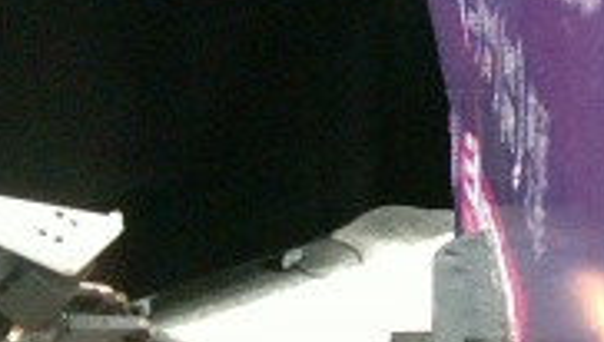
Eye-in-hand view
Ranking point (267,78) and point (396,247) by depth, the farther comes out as point (396,247).
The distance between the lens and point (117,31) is 4.7 feet.
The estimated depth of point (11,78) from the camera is 4.5 feet.
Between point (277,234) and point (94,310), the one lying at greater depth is point (277,234).
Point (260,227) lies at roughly 5.7 feet from the camera.
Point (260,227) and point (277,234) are 0.2 feet apart.
